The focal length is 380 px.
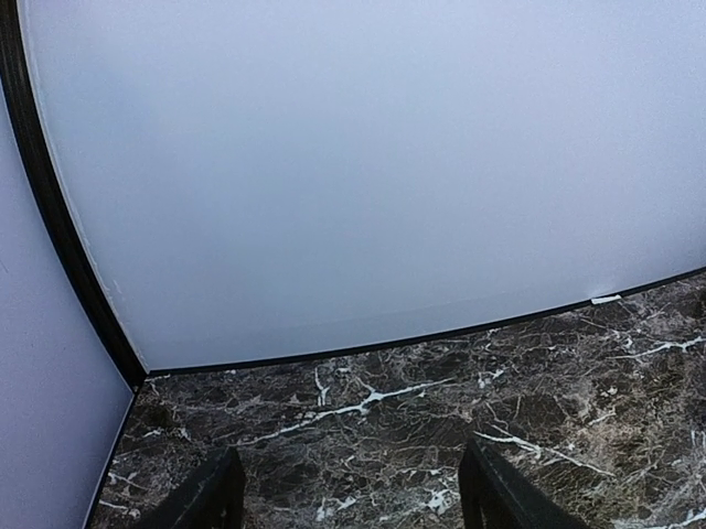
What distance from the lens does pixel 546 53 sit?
1.242ft

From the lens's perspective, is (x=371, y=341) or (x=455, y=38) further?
(x=371, y=341)

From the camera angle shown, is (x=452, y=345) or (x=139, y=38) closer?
(x=139, y=38)

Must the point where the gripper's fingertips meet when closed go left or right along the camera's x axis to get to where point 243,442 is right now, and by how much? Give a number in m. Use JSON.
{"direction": "left", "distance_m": 0.124}

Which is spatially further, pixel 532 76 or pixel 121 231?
pixel 121 231

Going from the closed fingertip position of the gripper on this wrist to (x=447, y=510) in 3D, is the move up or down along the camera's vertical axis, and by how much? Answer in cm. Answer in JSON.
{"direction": "down", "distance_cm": 18.3}

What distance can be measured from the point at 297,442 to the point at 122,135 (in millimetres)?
428

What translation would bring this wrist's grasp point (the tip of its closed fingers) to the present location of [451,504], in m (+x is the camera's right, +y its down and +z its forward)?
(0.103, 0.179, 0.217)

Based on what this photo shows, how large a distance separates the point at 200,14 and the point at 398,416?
0.518 meters

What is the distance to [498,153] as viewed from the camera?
17.33 inches

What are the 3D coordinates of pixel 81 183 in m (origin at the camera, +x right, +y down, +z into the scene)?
(-0.353, -0.111, 0.416)

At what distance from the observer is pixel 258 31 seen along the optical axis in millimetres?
356

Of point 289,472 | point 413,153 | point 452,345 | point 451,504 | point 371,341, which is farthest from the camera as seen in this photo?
point 371,341

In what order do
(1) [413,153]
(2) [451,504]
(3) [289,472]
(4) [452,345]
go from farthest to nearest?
(4) [452,345] → (1) [413,153] → (3) [289,472] → (2) [451,504]

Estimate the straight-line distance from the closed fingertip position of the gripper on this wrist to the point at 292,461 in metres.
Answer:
0.340

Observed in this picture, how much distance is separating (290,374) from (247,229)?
8.11 inches

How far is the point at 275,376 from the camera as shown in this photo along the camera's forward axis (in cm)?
50.9

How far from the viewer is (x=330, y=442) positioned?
402 mm

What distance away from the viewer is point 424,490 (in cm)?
32.9

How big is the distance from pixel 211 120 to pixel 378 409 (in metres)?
0.396

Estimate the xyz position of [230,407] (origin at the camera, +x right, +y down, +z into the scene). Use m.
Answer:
(-0.152, 0.188, 0.467)

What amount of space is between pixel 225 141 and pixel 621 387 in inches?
22.78

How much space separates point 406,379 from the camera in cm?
47.0

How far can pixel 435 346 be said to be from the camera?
1.695ft

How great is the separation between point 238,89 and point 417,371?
0.412 m

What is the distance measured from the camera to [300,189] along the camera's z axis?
0.448 meters

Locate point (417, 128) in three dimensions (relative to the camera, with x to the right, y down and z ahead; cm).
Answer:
(8.7, -16.3, 42.2)
